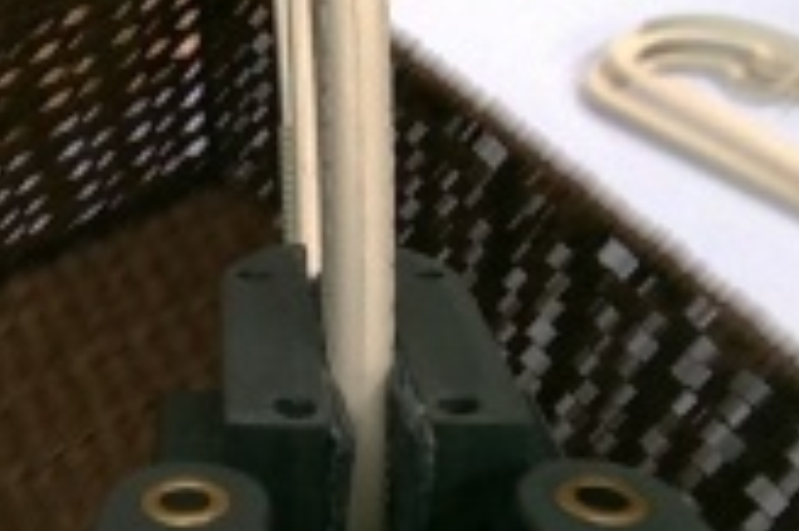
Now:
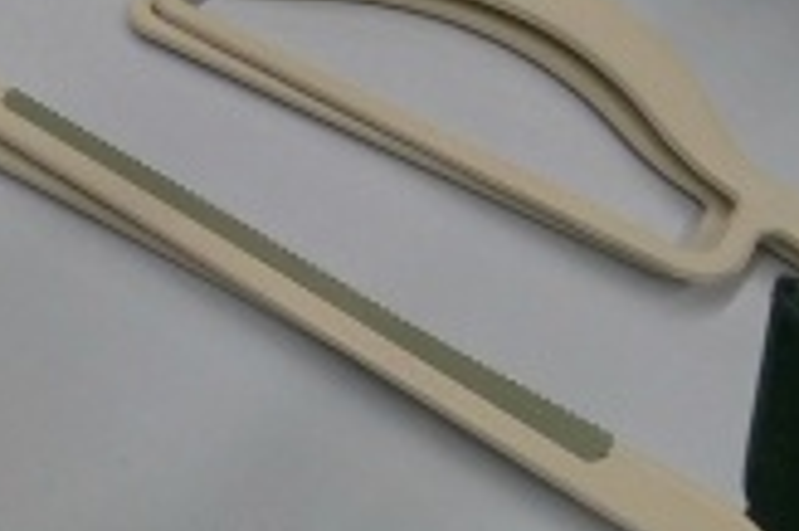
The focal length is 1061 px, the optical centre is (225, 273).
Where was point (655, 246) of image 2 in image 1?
out of view
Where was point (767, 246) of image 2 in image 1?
out of view
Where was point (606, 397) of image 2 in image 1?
out of view
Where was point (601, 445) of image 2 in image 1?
out of view
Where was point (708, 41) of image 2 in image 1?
out of view
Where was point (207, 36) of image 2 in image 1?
out of view
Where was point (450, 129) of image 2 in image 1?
out of view
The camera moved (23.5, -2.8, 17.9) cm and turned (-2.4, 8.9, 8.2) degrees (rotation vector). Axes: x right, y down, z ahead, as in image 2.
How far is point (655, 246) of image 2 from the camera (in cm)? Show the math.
In image 1: out of view, so can't triangulate
Estimated depth ≈ 22.5 cm
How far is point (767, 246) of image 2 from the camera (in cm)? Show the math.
In image 1: out of view, so can't triangulate
Estimated depth ≈ 23.1 cm
